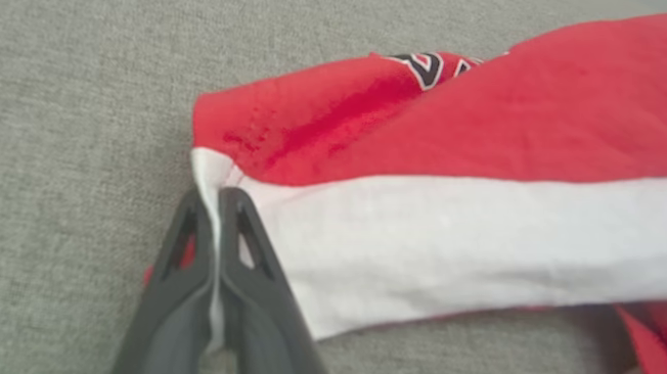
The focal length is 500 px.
Q: What is the depth value of point (384, 349)? Measure in centimeters.
A: Estimated at 12.1cm.
Q: camera to point (102, 5) distance pls
Measure in centimeters.
A: It's roughly 13.6cm from the lens.
Q: Length of the straight line joining point (400, 79) and point (189, 272)? Measure in centimeters.
A: About 8.9cm, straight-line.
Q: how much further back is point (477, 347) compared to point (85, 205)
Measure in centimeters.
A: It's 3.2cm farther away.
Q: What's the camera depth reading for point (189, 272)? Measure in centimeters.
A: Somewhere near 7.6cm.
Q: Tell me which of point (400, 79) and point (354, 348) is more distant from the lens.
A: Point (400, 79), I'd say.
Q: how far is it point (354, 348) to point (85, 205)
Measure in centimeters.
A: 6.9cm or so.
Q: For the log: distance between point (477, 347) and point (384, 349)? Measure in centimeters.
A: 2.7cm or so.
